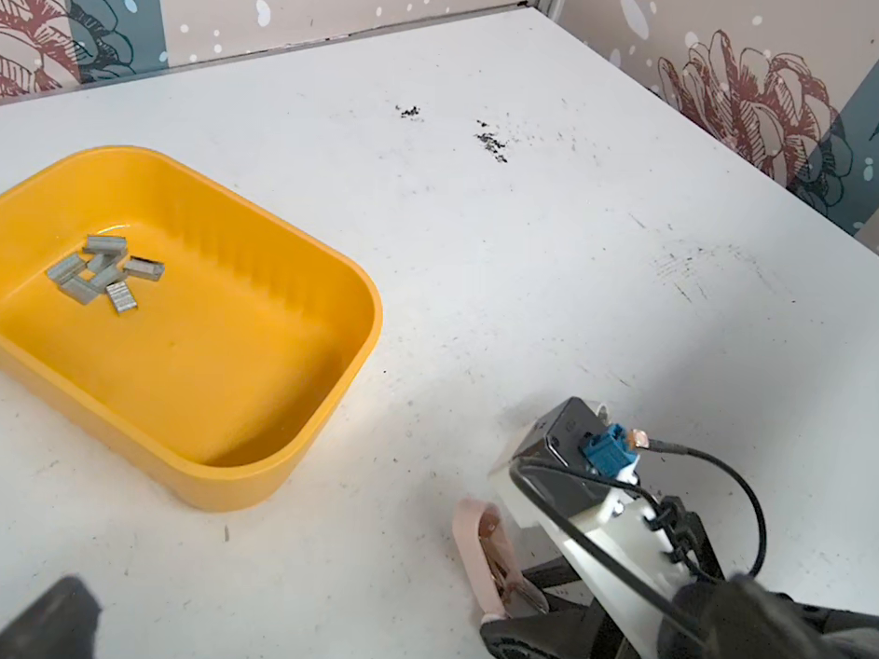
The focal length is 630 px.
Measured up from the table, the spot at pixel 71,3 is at 53 millimeters.
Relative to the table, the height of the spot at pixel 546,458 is 144 millimeters.
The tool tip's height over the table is 259 millimeters.
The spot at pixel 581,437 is 147 millimeters above the table.
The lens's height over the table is 359 millimeters.
